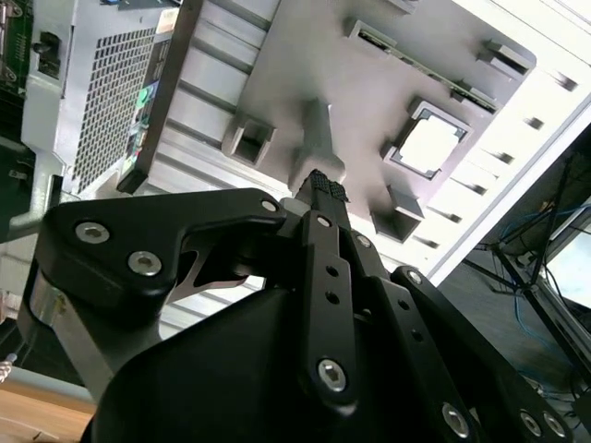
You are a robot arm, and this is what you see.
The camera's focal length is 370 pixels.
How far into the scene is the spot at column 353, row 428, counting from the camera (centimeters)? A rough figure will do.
6
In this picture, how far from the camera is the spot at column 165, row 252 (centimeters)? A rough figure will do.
8
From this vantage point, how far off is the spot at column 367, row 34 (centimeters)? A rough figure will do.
28
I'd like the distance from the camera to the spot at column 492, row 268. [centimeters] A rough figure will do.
135
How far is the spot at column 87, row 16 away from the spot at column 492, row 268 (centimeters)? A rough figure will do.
147
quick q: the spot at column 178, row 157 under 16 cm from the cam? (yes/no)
No
